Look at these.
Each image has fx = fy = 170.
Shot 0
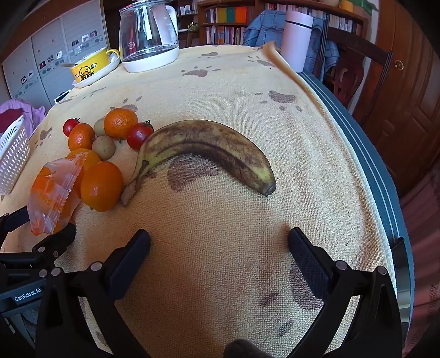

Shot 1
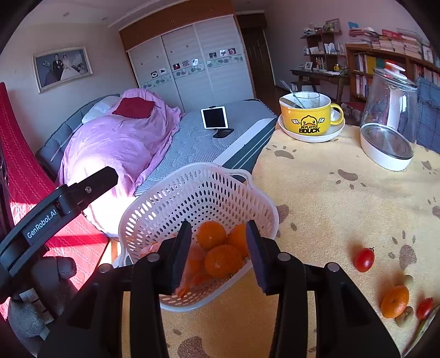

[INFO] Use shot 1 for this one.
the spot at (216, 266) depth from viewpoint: 15.7 cm
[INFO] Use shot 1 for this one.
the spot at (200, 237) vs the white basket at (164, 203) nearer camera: The spot at (200, 237)
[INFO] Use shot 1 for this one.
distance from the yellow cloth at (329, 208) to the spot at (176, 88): 367.2 cm
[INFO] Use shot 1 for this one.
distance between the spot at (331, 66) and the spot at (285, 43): 196.0 cm
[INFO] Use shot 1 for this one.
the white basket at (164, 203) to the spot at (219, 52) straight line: 352.0 cm
